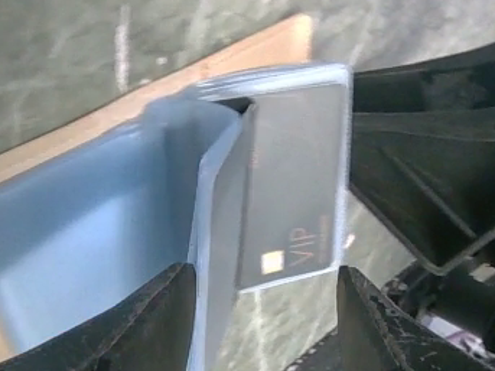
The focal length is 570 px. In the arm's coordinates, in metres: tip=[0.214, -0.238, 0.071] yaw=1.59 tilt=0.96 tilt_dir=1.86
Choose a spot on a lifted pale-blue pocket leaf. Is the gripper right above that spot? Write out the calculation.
Lifted pale-blue pocket leaf: at (205, 220)
Spot straight below the gripper: (214, 238)
Error right in the image ≈ -0.006 m
Error up in the image ≈ 0.012 m
Image right, in the arm's axes = (cos(yaw), sin(yaw)) = (cos(1.59), sin(1.59)) = (-0.019, 1.000)
Image up, in the arm's axes = (-sin(yaw), cos(yaw)) = (-1.000, -0.019)
Move = error right × image right + error up × image up = -0.006 × (-0.019, 1.000) + 0.012 × (-1.000, -0.019) = (-0.012, -0.006) m
Target = tip + move = (0.214, -0.238) + (-0.012, -0.006) = (0.202, -0.244) m
Length of the move = √((-0.012)² + (-0.006)²) = 0.013 m
Lined up (within 0.02 m)? 0.013 < 0.02, so yes
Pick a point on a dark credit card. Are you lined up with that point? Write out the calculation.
Dark credit card: at (292, 182)
Spot straight below the gripper: (214, 238)
Error right in the image ≈ 0.046 m
Error up in the image ≈ -0.008 m (as if seen from straight overhead; perspective puts the point's pixel above the landing spot)
Image right, in the arm's axes = (cos(yaw), sin(yaw)) = (cos(1.59), sin(1.59)) = (-0.019, 1.000)
Image up, in the arm's axes = (-sin(yaw), cos(yaw)) = (-1.000, -0.019)
Move = error right × image right + error up × image up = 0.046 × (-0.019, 1.000) + (-0.008) × (-1.000, -0.019) = (0.007, 0.046) m
Target = tip + move = (0.214, -0.238) + (0.007, 0.046) = (0.221, -0.192) m
Length of the move = √(0.007² + 0.046²) = 0.047 m
Lined up (within 0.02 m)? 0.047 ≥ 0.02, so no
